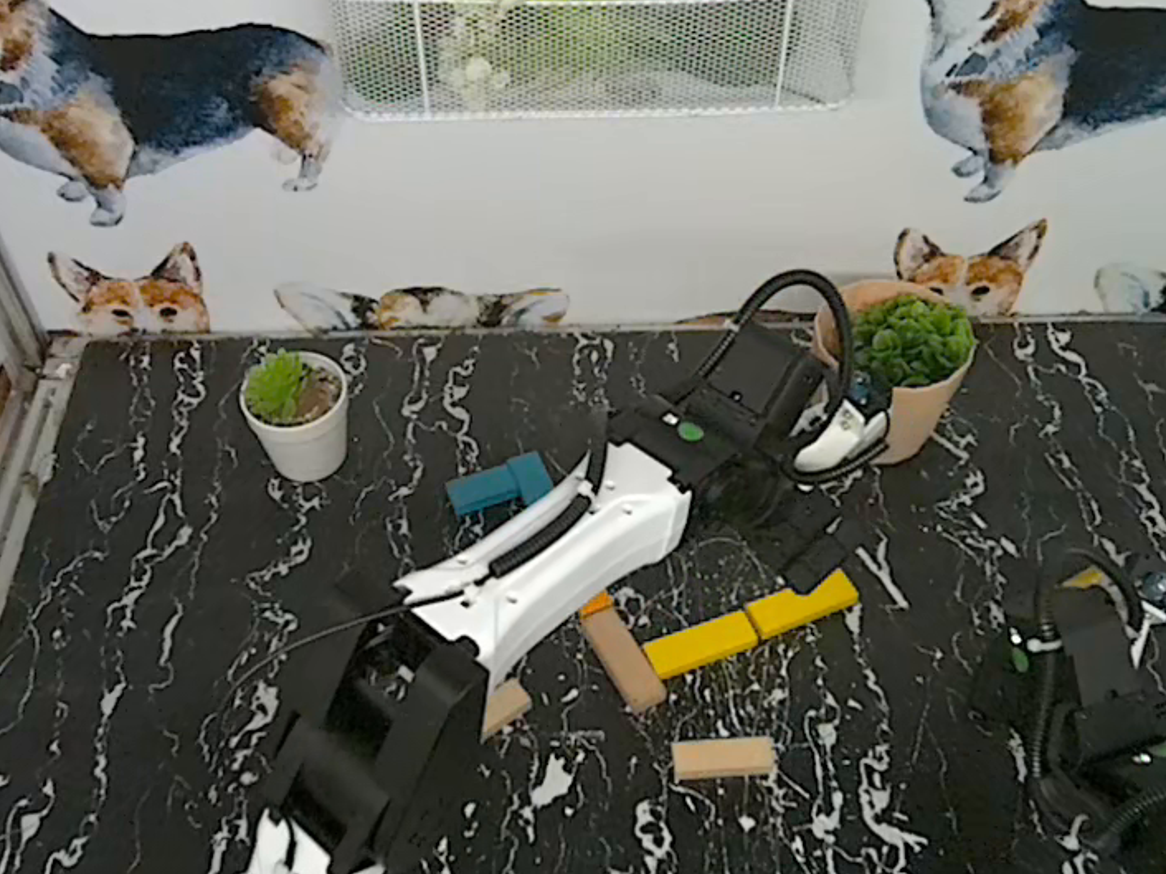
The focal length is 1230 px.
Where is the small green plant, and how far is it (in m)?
(276, 380), 1.053 m
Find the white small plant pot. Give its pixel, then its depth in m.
(298, 407), 1.067 m
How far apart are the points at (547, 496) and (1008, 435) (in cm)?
64.7
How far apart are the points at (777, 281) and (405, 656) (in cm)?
34.5
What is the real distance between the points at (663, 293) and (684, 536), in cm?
58.5
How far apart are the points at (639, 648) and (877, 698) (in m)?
0.193
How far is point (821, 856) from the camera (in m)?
0.901
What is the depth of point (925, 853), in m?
0.902
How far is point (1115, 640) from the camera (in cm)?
69.4
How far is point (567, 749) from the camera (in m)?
0.954
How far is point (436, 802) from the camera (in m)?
0.593
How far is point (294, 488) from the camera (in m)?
1.122
